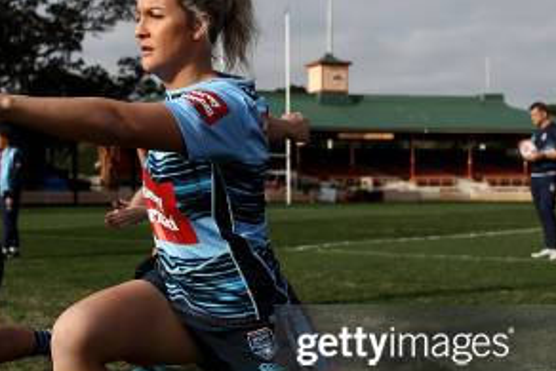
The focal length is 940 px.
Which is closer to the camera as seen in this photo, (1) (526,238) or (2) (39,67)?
(1) (526,238)

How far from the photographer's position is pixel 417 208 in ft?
129

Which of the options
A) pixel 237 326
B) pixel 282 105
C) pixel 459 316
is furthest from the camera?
pixel 282 105

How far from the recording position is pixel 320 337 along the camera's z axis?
11.4 ft

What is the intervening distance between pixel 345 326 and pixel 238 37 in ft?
16.0

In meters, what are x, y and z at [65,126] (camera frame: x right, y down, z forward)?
(-0.58, -0.16, 2.54)

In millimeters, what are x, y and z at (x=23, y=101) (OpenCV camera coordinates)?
(-708, -235, 2571)

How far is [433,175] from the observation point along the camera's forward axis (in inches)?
2609

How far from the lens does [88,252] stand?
1596 centimetres

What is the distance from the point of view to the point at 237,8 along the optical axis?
3472mm

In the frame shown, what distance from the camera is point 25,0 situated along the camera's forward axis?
155 ft

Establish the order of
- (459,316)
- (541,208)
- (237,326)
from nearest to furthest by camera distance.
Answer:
(237,326) → (459,316) → (541,208)

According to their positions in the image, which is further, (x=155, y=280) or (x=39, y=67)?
(x=39, y=67)

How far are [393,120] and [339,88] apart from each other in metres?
5.54

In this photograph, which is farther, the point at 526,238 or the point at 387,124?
the point at 387,124

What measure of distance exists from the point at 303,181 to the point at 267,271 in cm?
5608

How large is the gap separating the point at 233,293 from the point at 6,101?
1106 millimetres

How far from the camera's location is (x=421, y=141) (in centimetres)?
6893

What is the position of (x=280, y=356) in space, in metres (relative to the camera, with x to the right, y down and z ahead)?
(0.01, 0.60, 3.28)

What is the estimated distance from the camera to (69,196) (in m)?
48.6

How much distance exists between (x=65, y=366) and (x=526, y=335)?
5.17 m

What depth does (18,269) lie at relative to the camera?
13001 millimetres

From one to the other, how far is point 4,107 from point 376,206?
39.2 meters
